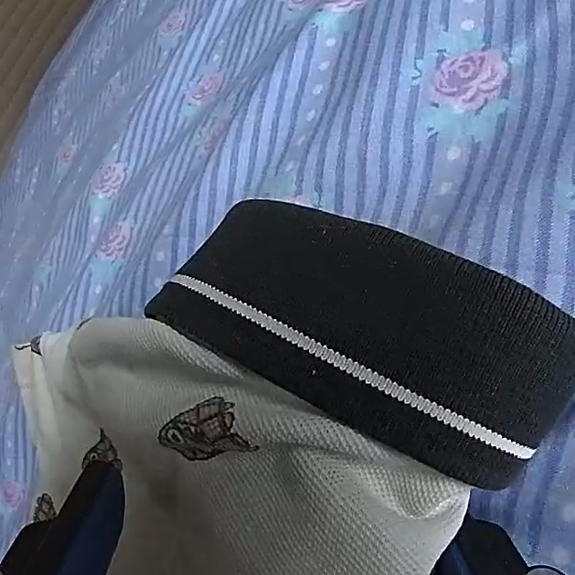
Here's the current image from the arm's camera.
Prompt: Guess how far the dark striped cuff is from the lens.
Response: 78 millimetres from the camera.

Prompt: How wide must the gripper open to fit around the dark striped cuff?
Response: My estimate is 30 millimetres.

